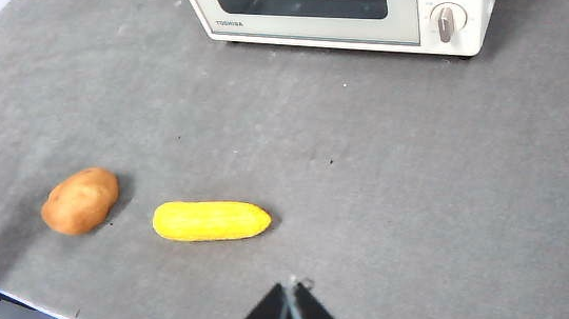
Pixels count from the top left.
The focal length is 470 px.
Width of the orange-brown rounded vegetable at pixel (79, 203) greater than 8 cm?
No.
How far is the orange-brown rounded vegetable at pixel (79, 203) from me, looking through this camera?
Estimated at 55.0 cm.
